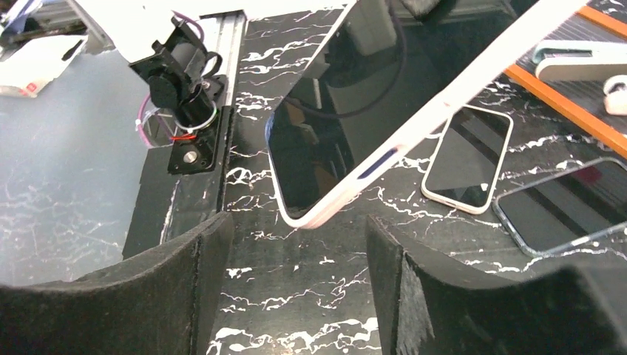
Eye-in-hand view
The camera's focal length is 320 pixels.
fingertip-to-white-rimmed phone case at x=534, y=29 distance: 10.9 cm
